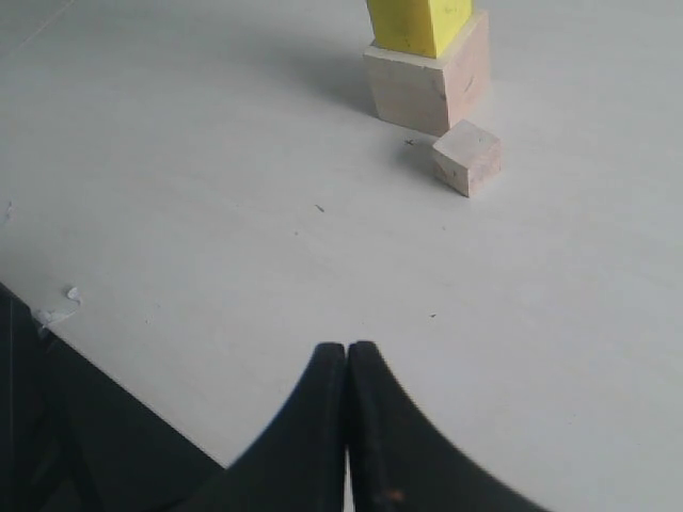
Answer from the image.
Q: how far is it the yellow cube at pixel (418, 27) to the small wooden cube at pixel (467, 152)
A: ~10.5 centimetres
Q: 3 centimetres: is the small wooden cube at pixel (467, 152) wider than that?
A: Yes
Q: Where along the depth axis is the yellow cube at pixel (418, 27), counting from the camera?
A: ~41.6 centimetres
